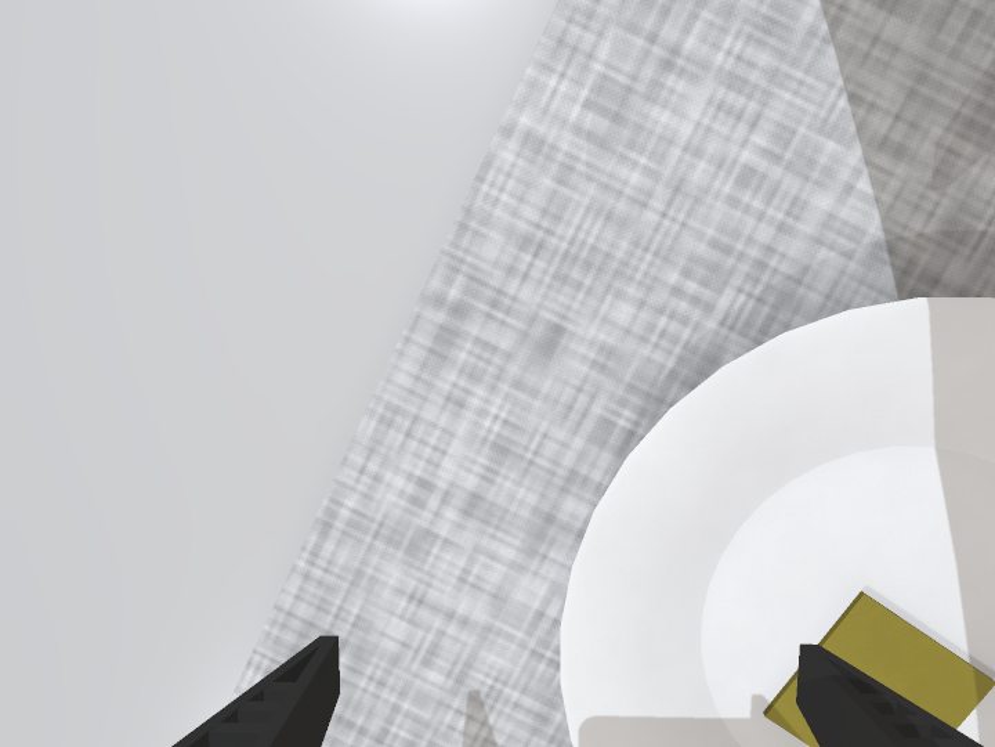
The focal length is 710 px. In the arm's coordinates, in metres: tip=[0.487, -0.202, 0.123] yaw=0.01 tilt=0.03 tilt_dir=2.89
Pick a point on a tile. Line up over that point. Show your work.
Tile: at (893, 666)
Where the gripper would land: (553, 498)
Error right in the picture ≈ 0.116 m
Error up in the picture ≈ -0.054 m
Picture right, in the arm's axes = (cos(yaw), sin(yaw)) = (cos(0.01), sin(0.01)) = (1.000, 0.010)
Picture up, in the arm's axes = (-sin(yaw), cos(yaw)) = (-0.010, 1.000)
Move = error right · picture right + error up · picture up = 0.116 · (1.000, 0.010) + (-0.054) · (-0.010, 1.000) = (0.117, -0.053) m
Goal = tip + move = (0.487, -0.202) + (0.117, -0.053) = (0.604, -0.255) m
Length of the move = √(0.117² + (-0.053)²) = 0.128 m
Lined up already (within 0.02 m)? 0.128 ≥ 0.02, so no
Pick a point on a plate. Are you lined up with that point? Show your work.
Plate: at (789, 526)
Where the gripper would land: (553, 498)
Error right in the picture ≈ 0.080 m
Error up in the picture ≈ -0.007 m
Picture right, in the arm's axes = (cos(yaw), sin(yaw)) = (cos(0.01), sin(0.01)) = (1.000, 0.010)
Picture up, in the arm's axes = (-sin(yaw), cos(yaw)) = (-0.010, 1.000)
Move = error right · picture right + error up · picture up = 0.080 · (1.000, 0.010) + (-0.007) · (-0.010, 1.000) = (0.080, -0.006) m
Goal = tip + move = (0.487, -0.202) + (0.080, -0.006) = (0.567, -0.208) m
Length of the move = √(0.080² + (-0.006)²) = 0.080 m
Lined up (within 0.02 m)? 0.080 ≥ 0.02, so no
